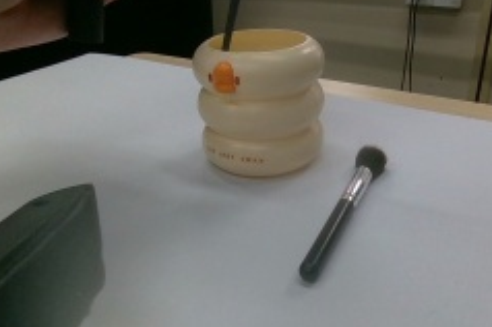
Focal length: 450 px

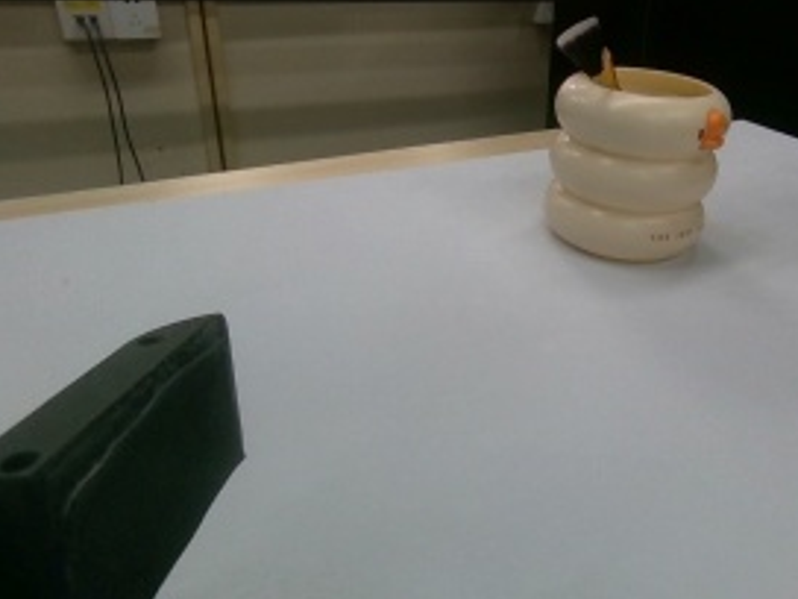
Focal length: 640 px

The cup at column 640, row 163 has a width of 0.096 metres.
